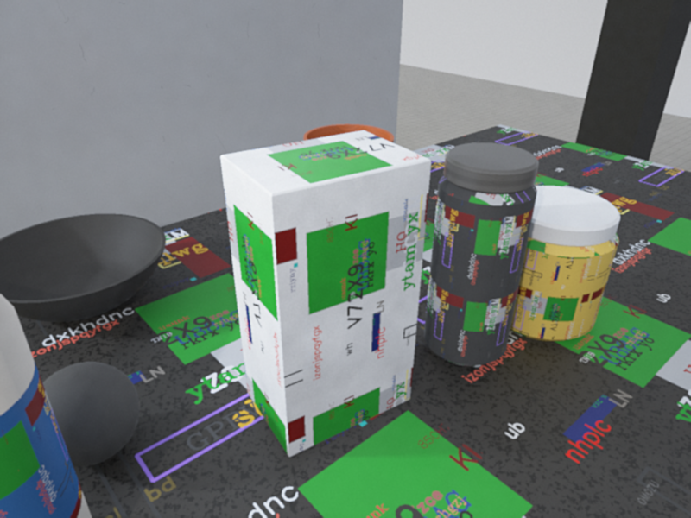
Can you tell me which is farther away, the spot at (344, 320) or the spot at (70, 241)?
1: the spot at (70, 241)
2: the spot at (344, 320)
1

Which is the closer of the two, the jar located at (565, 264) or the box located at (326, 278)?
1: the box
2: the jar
1

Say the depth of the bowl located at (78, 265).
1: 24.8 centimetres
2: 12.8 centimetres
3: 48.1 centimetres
3

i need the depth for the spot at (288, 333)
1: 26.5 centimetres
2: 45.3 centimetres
1

